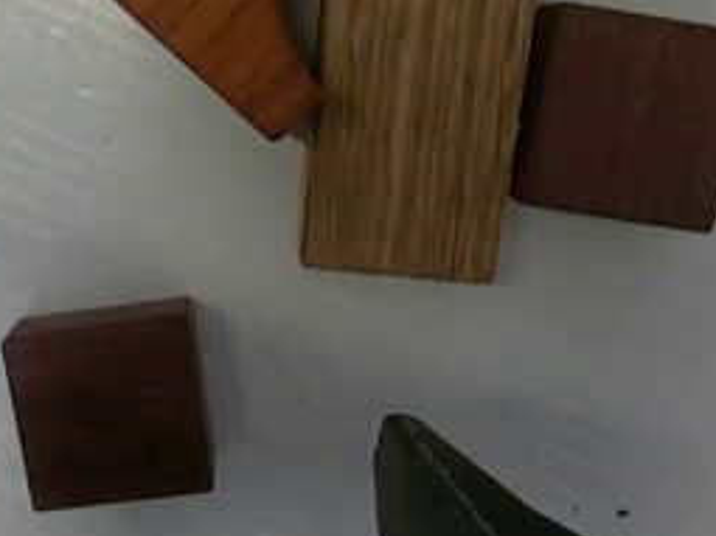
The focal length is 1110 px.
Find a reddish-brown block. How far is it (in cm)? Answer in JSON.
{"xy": [108, 380], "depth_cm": 17.3}
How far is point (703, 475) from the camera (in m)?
0.187
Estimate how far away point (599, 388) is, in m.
0.184
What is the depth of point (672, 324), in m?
0.182
